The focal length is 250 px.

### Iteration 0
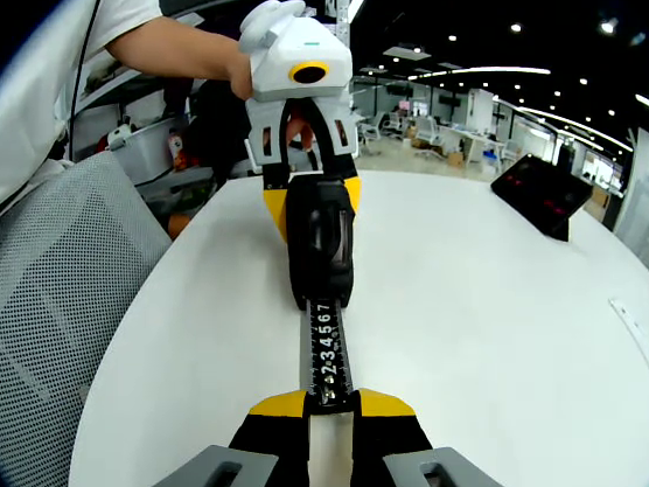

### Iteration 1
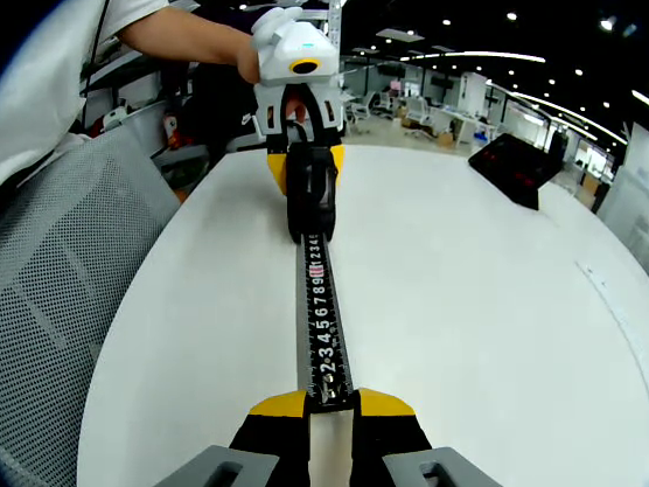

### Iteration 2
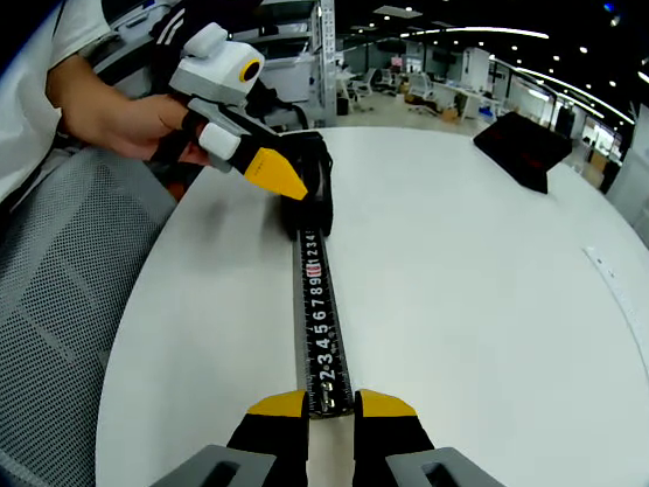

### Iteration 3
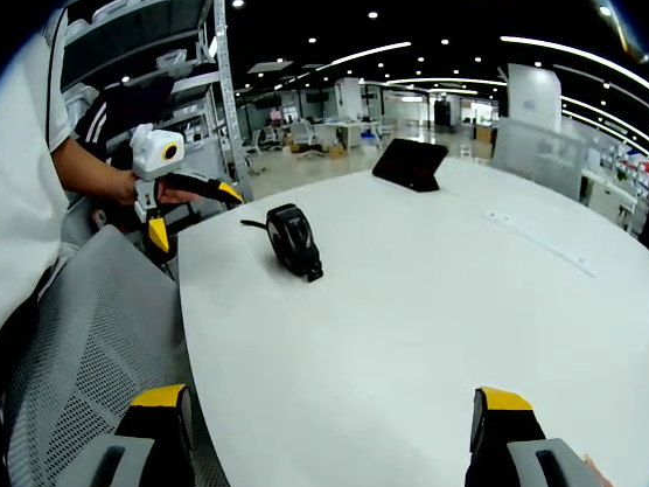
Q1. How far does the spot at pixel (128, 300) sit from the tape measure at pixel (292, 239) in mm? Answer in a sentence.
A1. Measured point to point, the tape measure at pixel (292, 239) and the spot at pixel (128, 300) are 233 millimeters apart.

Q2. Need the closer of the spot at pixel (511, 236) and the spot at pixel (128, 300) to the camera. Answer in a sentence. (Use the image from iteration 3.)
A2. For the spot at pixel (511, 236) versus the spot at pixel (128, 300), closer to the camera is the spot at pixel (128, 300).

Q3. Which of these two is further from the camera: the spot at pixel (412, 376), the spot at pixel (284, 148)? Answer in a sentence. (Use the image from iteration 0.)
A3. Of the pair the spot at pixel (412, 376) and the spot at pixel (284, 148), the one farther out is the spot at pixel (284, 148).

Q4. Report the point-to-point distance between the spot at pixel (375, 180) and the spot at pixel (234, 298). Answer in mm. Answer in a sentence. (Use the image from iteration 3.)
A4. The direct distance between the spot at pixel (375, 180) and the spot at pixel (234, 298) works out to 535 millimeters.

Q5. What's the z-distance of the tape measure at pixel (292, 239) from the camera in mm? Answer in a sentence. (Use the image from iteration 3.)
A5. As far as I can tell, the tape measure at pixel (292, 239) is 320 millimeters from the camera.

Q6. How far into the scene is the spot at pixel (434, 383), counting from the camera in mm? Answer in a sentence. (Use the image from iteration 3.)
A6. Along the camera's viewing axis, the spot at pixel (434, 383) is 171 millimeters out.

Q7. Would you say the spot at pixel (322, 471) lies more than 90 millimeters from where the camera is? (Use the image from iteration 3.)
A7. yep

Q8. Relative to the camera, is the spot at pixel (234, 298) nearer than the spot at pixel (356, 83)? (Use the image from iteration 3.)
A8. yep

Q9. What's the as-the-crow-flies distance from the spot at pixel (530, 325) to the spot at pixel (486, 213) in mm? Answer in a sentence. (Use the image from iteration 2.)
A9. The estimated distance from the spot at pixel (486, 213) to the spot at pixel (530, 325) is 168 millimeters.

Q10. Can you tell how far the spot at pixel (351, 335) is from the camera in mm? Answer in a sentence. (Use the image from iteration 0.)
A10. Along the camera's viewing axis, the spot at pixel (351, 335) is 167 millimeters out.

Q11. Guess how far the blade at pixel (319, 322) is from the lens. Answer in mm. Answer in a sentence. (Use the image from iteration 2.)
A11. The blade at pixel (319, 322) has a depth from the camera of 146 millimeters.

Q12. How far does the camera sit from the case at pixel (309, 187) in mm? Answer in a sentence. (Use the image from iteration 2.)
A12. The case at pixel (309, 187) is at a depth of 212 millimeters.

